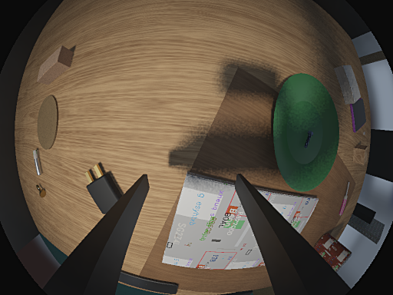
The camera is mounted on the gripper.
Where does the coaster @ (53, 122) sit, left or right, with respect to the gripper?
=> left
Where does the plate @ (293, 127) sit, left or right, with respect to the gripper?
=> right
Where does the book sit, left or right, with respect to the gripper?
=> right
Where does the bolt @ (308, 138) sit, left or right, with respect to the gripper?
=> right
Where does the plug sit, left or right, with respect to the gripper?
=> left
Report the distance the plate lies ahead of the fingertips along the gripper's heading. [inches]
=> around 1.8 in
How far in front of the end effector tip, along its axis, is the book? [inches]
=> around 0.5 in
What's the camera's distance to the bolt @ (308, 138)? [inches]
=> around 5.1 in
